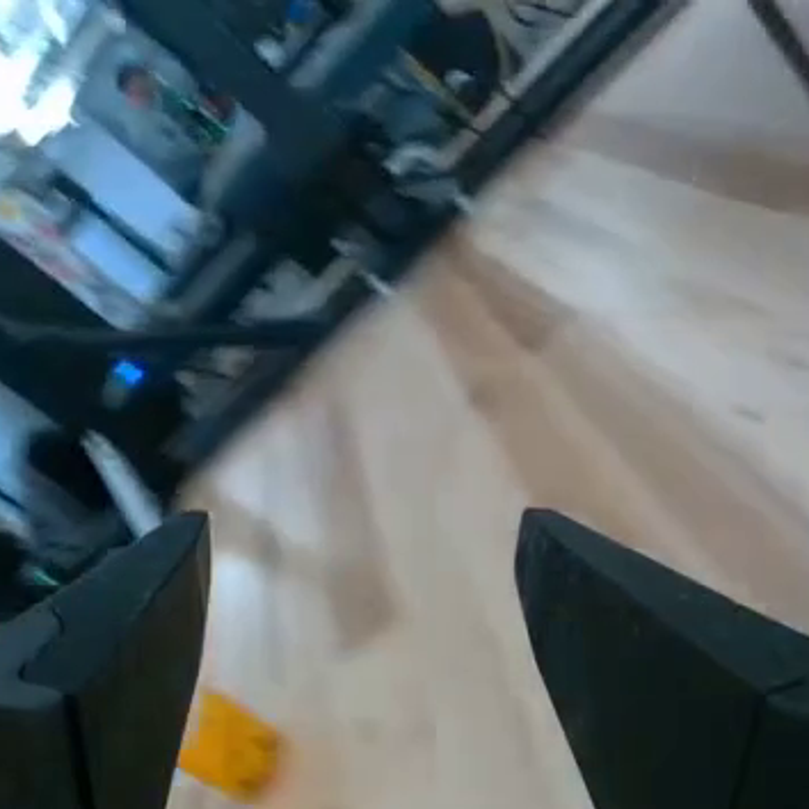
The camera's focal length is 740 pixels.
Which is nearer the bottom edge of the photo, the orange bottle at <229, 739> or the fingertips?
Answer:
The orange bottle at <229, 739> is closer to the bottom edge than the fingertips.
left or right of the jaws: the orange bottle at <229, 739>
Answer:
Easy: left.
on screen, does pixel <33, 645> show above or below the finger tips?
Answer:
Pixel <33, 645> appears below the finger tips in the image.
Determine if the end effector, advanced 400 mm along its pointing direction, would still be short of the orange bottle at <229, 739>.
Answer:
No
